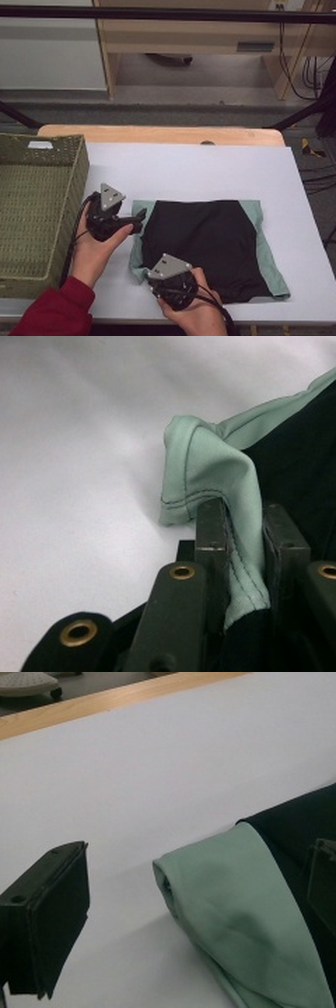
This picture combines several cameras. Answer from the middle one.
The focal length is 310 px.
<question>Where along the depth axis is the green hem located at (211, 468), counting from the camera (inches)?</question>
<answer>The camera is 3.7in from the green hem located at (211, 468).</answer>
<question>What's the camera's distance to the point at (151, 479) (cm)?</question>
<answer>The depth is 13.2cm.</answer>
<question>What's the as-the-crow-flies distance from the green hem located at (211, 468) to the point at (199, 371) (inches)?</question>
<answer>It's about 3.7in.</answer>
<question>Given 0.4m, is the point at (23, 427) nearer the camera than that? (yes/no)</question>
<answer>yes</answer>
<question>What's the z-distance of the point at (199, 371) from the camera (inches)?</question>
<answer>Depth: 6.5in.</answer>
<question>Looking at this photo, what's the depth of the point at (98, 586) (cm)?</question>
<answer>That's 11.1cm.</answer>
